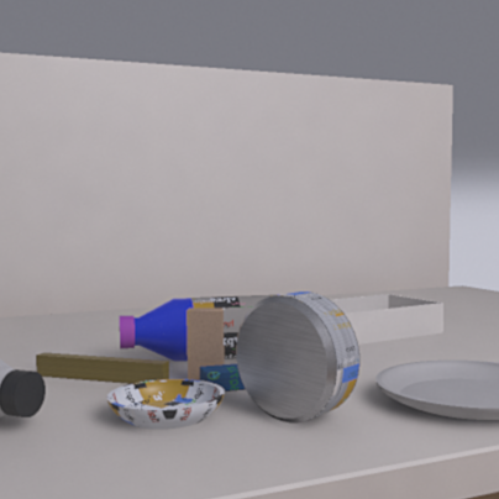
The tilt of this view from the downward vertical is 86 deg.
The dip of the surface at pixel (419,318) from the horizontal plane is 90 deg.
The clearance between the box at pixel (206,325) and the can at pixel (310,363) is 6.7 centimetres.
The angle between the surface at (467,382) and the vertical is 88 deg.
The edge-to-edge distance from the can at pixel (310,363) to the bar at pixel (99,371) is 9.3 centimetres.
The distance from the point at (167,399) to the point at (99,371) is 9.6 centimetres.
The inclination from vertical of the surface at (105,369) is 0 deg.
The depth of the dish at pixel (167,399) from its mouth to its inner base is 1.3 centimetres.
